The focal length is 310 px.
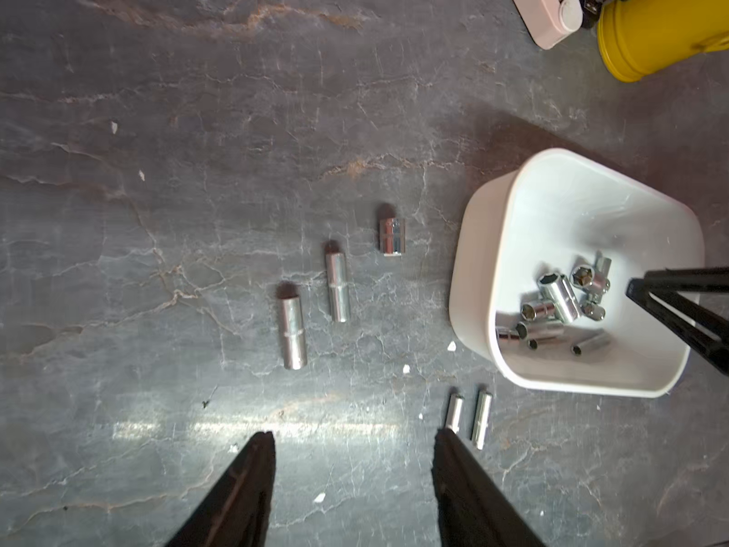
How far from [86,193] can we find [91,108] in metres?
0.047

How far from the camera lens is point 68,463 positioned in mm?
180

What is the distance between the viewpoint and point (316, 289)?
0.760ft

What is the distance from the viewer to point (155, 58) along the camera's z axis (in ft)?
0.607

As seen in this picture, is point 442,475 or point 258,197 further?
point 258,197

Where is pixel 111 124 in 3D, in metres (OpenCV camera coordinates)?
(-0.153, -0.084, 0.179)

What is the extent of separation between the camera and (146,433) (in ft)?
0.637

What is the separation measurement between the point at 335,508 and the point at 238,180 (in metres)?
0.248

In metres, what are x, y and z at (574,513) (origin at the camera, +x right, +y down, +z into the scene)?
(0.237, 0.253, 0.356)

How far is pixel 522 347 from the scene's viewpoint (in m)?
0.303

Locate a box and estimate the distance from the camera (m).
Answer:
(462, 293), 0.248 m

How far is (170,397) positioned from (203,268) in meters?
0.083

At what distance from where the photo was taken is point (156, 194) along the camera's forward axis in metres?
0.190

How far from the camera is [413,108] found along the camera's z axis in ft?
0.829

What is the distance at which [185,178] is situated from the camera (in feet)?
0.639

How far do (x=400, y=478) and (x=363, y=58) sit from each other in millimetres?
324

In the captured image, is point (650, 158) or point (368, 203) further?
point (650, 158)

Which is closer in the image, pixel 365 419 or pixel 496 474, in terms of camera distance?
pixel 365 419
